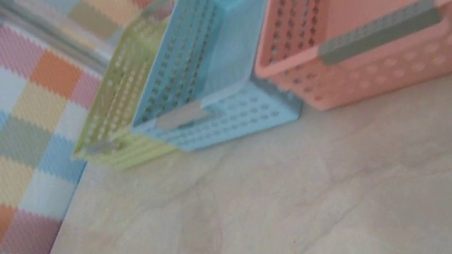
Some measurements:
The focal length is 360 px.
approx. length of the grey strip at (419, 15)	3 inches.
